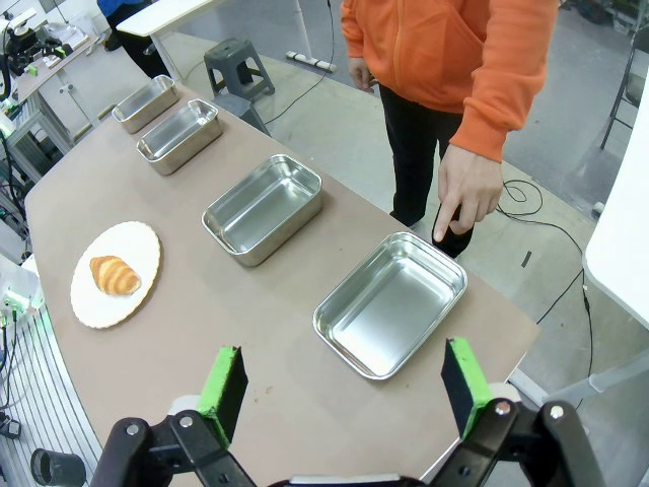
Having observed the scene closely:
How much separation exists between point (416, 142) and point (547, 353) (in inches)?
36.60

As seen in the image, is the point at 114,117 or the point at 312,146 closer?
the point at 114,117

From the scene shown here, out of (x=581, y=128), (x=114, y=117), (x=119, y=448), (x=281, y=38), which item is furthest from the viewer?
(x=281, y=38)

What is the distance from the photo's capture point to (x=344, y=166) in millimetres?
1850

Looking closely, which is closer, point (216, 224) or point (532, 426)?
point (532, 426)

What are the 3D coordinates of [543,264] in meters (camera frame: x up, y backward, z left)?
(-0.056, -1.369, -0.927)

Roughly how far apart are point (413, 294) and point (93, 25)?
4716 mm

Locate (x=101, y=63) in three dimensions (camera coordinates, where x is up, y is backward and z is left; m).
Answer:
(2.223, -3.355, 2.644)

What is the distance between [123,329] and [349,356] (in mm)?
389

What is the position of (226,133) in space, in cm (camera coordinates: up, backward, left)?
(26.0, -76.0, 21.7)

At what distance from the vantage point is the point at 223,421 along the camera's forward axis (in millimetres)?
112

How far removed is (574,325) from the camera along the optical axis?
1206 millimetres

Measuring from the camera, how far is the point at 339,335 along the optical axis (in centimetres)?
48.7

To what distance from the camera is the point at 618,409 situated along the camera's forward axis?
3.187 ft

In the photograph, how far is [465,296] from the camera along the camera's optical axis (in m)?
0.479

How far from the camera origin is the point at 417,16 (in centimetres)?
56.3

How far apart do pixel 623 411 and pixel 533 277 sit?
27.27 inches

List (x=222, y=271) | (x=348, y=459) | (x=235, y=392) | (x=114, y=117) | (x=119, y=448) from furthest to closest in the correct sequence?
1. (x=114, y=117)
2. (x=222, y=271)
3. (x=348, y=459)
4. (x=235, y=392)
5. (x=119, y=448)

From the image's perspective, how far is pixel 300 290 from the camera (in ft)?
1.746

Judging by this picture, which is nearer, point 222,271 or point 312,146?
point 222,271

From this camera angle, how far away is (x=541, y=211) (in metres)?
1.494

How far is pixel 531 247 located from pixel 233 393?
5.230ft

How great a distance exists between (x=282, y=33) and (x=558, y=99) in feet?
7.487
